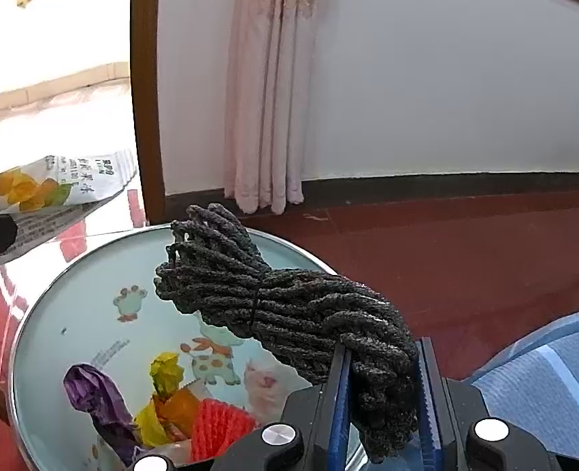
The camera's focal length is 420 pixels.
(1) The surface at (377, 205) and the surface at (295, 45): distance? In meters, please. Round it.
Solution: 0.71 m
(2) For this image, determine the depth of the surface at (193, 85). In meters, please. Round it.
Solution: 1.03 m
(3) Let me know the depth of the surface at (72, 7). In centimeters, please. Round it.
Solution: 210 cm
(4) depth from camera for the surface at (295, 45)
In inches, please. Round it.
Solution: 36 in
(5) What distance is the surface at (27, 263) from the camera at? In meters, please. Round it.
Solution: 1.13 m
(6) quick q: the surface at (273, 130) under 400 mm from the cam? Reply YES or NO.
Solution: NO
